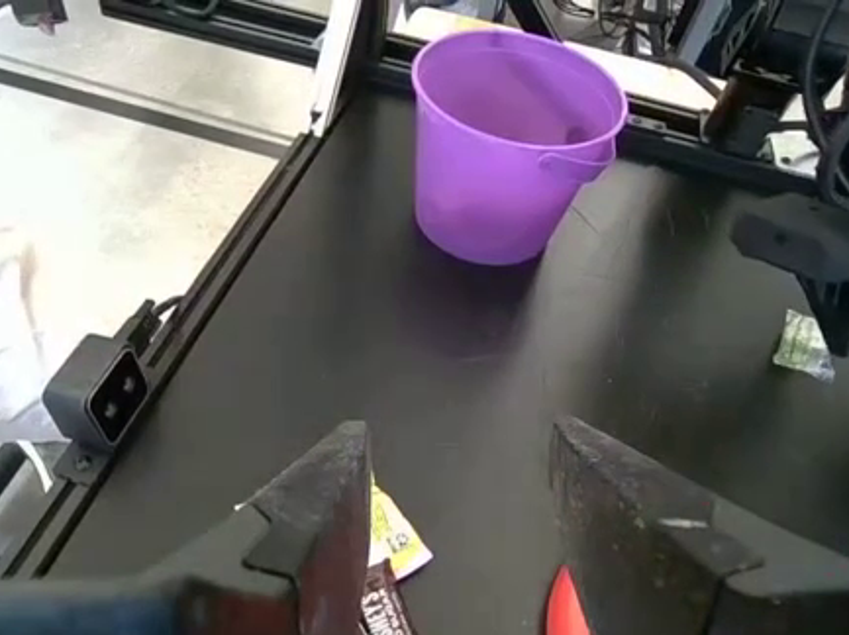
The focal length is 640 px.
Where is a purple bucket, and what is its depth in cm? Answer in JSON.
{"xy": [520, 104], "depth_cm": 49.9}
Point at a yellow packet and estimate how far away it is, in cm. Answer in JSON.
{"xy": [399, 545], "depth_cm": 32.9}
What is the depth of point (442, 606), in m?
0.32
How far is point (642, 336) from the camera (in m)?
0.45
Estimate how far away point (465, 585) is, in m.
0.33
